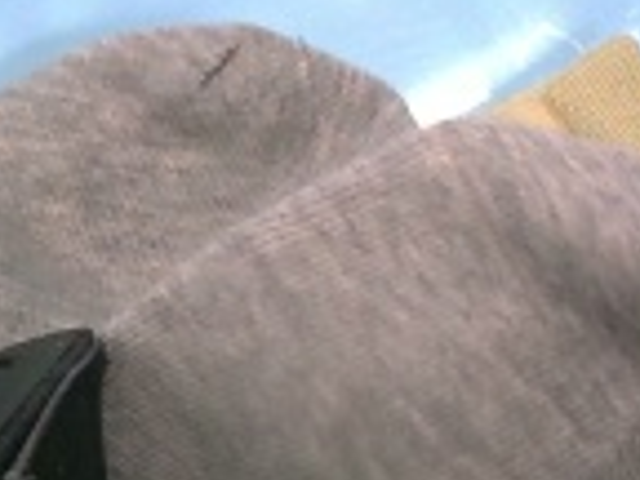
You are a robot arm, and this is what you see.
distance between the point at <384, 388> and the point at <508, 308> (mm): 15
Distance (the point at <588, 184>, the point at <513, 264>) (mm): 11
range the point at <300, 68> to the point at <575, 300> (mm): 40
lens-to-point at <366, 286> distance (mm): 94
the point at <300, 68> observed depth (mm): 110
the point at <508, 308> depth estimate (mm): 94
